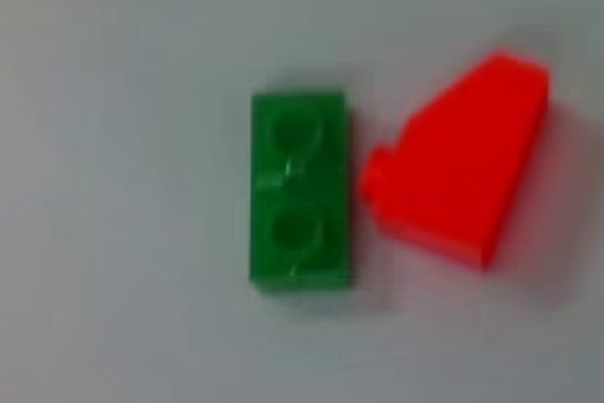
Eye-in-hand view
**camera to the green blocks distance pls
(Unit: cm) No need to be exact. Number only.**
22

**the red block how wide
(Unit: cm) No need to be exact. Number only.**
2

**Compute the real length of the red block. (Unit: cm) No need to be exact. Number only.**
3

